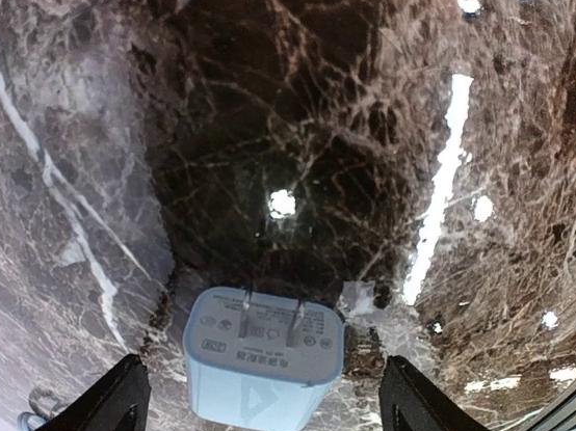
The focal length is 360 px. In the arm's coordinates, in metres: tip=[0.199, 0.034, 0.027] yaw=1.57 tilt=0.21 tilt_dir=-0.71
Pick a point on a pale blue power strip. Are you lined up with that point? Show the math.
Pale blue power strip: at (264, 356)
Where the gripper would land: (265, 376)
Gap right in the image ≈ 0.000 m
Gap up in the image ≈ 0.015 m
Image right, in the arm's axes = (cos(yaw), sin(yaw)) = (cos(1.57), sin(1.57)) = (0.001, 1.000)
Image up, in the arm's axes = (-sin(yaw), cos(yaw)) = (-1.000, 0.001)
Move = gap right × image right + gap up × image up = 0.000 × (0.001, 1.000) + 0.015 × (-1.000, 0.001) = (-0.015, 0.000) m
Target = tip + move = (0.199, 0.034) + (-0.015, 0.000) = (0.184, 0.034) m
Length of the move = √((-0.015)² + 0.000²) = 0.015 m
Lined up (within 0.02 m)? 0.015 < 0.02, so yes
